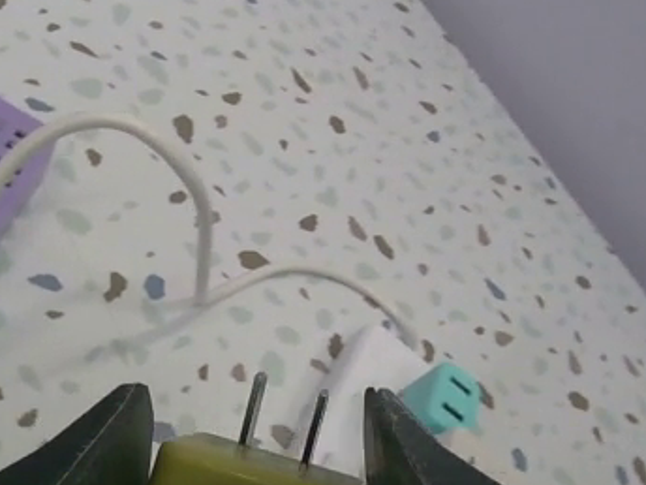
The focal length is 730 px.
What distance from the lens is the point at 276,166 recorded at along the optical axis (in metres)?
0.496

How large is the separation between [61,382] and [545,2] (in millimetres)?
613

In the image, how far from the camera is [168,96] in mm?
476

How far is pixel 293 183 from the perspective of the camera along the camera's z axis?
49.6cm

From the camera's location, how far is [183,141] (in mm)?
459

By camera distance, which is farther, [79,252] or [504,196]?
[504,196]

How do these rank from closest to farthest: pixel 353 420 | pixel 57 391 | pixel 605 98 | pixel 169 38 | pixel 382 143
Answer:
pixel 57 391 → pixel 353 420 → pixel 169 38 → pixel 382 143 → pixel 605 98

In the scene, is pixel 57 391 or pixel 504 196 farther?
pixel 504 196

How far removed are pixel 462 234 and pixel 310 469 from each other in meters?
0.451

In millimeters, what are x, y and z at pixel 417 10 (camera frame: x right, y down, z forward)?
(97, -239, 774)

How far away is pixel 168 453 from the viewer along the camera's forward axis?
5.10 inches

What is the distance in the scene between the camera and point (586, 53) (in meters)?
0.721

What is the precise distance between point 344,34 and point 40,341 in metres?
0.424

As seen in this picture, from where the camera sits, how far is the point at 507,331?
0.532m

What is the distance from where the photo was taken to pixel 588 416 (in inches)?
20.73

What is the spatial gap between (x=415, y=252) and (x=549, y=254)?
0.163 meters

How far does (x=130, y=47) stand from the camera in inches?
19.07

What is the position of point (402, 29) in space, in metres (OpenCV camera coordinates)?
(0.077, -0.206, 0.726)

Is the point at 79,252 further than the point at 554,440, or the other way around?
the point at 554,440

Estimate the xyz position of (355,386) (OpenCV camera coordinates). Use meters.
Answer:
(0.017, 0.075, 0.378)

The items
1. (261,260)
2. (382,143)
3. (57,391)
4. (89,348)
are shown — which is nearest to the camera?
(57,391)

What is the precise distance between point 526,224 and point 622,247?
13.5 cm

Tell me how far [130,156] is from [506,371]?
11.27 inches
